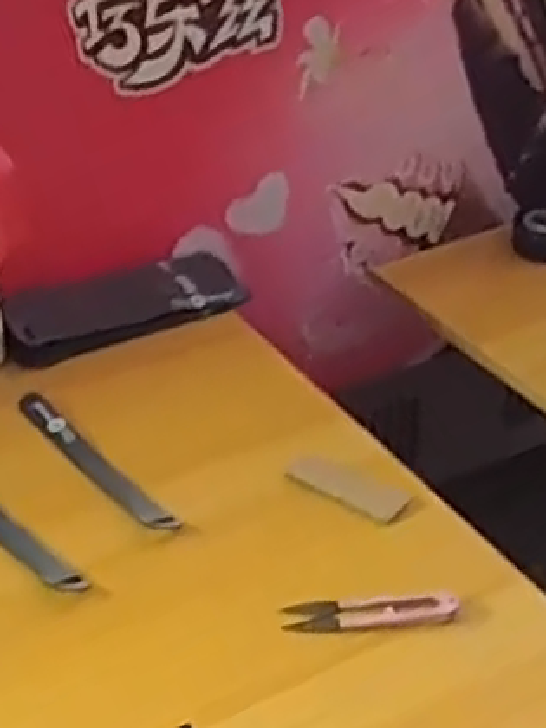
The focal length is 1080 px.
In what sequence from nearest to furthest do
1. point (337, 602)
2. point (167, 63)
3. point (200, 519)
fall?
1. point (337, 602)
2. point (200, 519)
3. point (167, 63)

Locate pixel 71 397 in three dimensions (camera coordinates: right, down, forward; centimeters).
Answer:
(-15.4, 2.7, 83.2)

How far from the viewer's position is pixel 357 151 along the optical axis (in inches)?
41.42

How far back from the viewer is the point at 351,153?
3.439 ft

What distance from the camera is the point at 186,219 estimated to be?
99.7 cm

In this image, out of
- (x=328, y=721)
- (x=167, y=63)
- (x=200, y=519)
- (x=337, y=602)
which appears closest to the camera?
(x=328, y=721)

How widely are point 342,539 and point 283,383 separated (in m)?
0.169

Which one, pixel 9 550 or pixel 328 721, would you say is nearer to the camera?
pixel 328 721

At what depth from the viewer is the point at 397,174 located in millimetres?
1090

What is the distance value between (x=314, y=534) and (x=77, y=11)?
1.481 feet

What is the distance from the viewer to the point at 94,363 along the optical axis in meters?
0.870

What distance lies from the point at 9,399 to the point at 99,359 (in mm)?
80

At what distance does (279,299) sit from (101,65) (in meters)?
0.299

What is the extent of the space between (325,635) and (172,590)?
0.331 feet

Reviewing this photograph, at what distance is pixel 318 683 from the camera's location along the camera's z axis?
598mm

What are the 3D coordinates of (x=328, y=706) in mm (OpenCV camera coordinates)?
(31, 189, 586)

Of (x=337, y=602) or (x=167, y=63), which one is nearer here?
(x=337, y=602)

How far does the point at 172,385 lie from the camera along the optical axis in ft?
2.725

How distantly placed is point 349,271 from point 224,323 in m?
0.247

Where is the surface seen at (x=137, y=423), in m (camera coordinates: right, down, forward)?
(-0.099, 0.045, 0.795)

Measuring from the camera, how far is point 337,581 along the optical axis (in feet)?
2.168

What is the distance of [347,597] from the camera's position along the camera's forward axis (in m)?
0.649

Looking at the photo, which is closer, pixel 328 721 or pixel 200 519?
pixel 328 721
